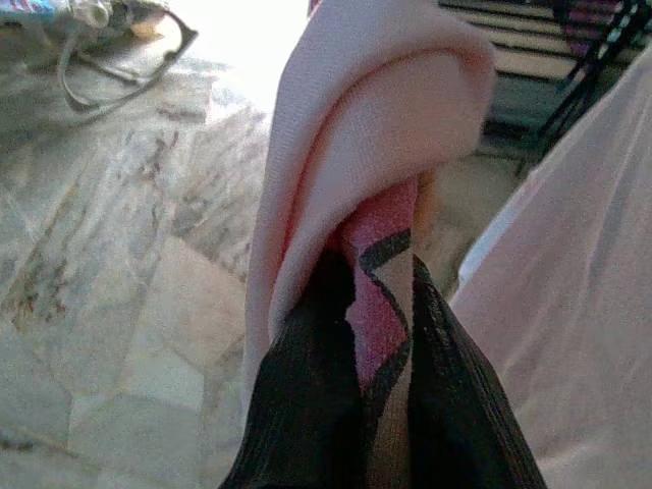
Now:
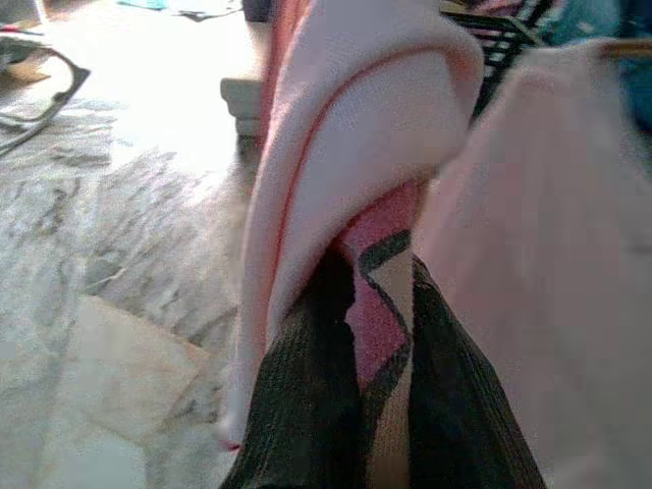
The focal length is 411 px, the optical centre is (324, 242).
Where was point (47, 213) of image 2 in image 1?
[148, 160]
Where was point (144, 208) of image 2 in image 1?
[230, 165]
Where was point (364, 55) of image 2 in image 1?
moved
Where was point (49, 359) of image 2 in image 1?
[137, 286]
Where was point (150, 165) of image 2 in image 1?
[240, 125]
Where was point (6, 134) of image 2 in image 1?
[123, 88]
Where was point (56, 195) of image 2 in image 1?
[157, 145]
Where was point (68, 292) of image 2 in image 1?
[158, 232]
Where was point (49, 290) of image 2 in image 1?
[143, 228]
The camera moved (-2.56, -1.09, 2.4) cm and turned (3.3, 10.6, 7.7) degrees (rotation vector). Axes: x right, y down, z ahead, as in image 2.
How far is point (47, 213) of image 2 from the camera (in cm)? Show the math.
Same point in image 1: (148, 160)
Lens distortion: small
Corrected for the turn = (148, 160) rotated by (-3.3, -10.6, -7.7) degrees = (42, 209)
Parallax in x = 42 - 47 = -5 px, too small to triangulate
Depth ≈ 101.2 cm
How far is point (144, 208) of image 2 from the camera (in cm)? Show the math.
Same point in image 1: (230, 165)
Lens distortion: small
Corrected for the turn = (230, 165) rotated by (-3.3, -10.6, -7.7) degrees = (138, 204)
Parallax in x = 138 - 144 = -6 px, too small to triangulate
Depth ≈ 105.7 cm
